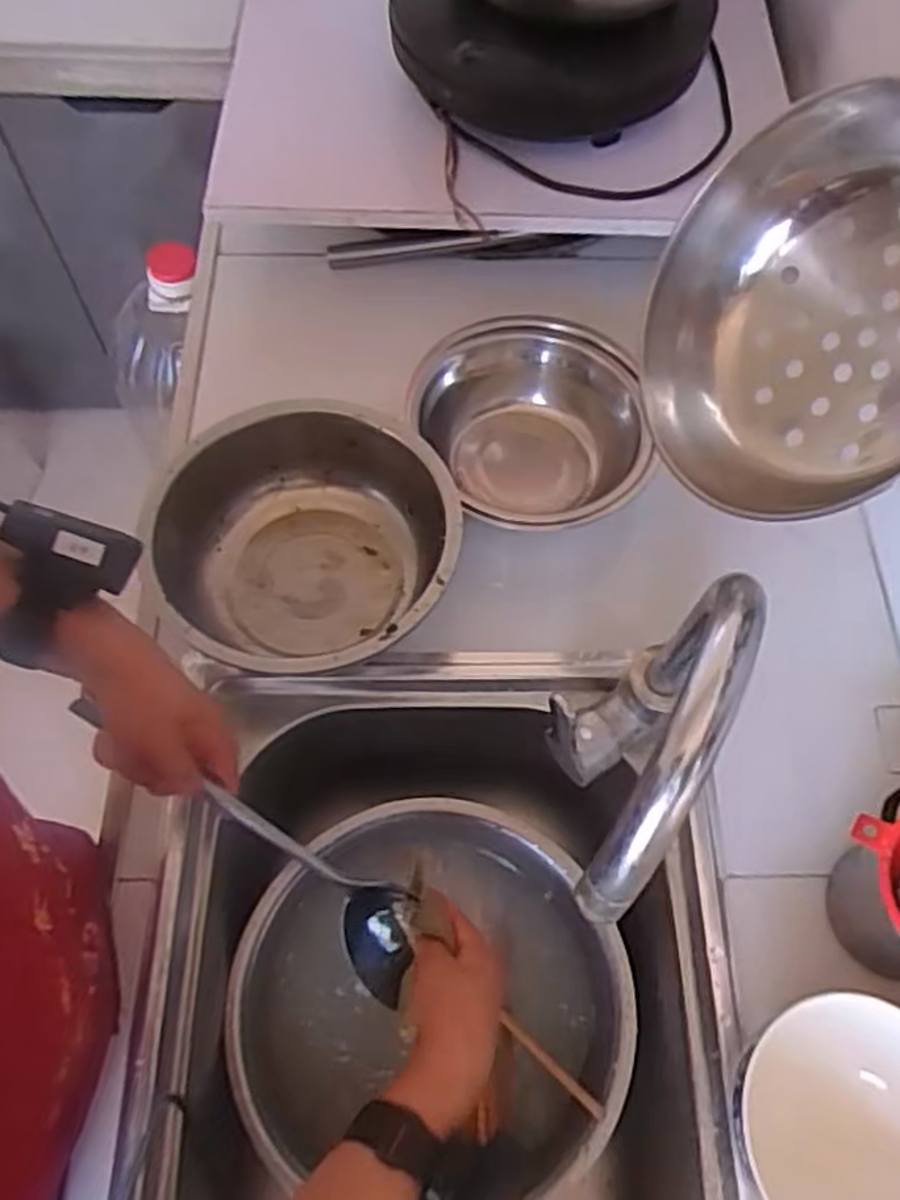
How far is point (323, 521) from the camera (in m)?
0.61
